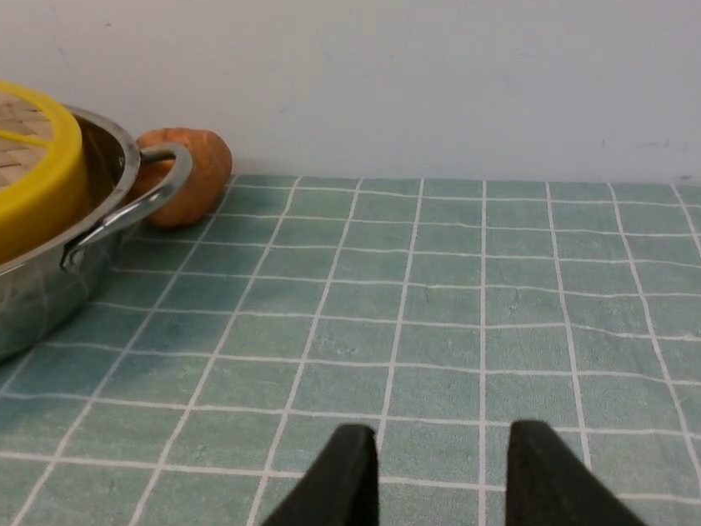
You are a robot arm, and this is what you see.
### Pixel 557,445 closer than pixel 453,388?
yes

### Does pixel 417,406 sit beyond the 0.21 m mark from the camera?
yes

### Estimate the distance from the camera to pixel 23,418.
0.378 m

